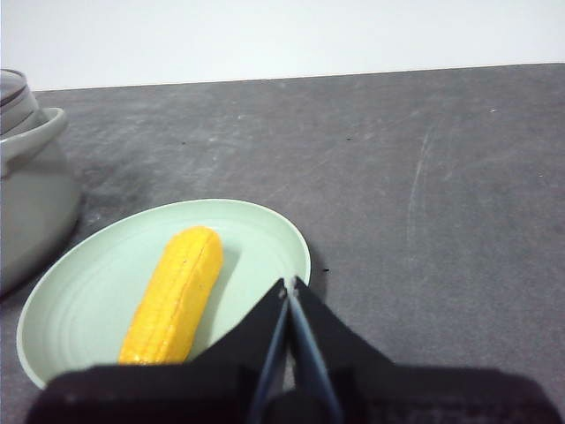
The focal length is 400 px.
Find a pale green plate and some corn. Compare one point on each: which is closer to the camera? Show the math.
Pale green plate: at (79, 309), depth ≈ 29.6 cm
Corn: at (160, 336), depth ≈ 22.9 cm
Comparison: 22.9 < 29.6
Closer to the camera: corn
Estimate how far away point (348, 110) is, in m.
0.595
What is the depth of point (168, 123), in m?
0.627
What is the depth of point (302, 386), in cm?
10.3
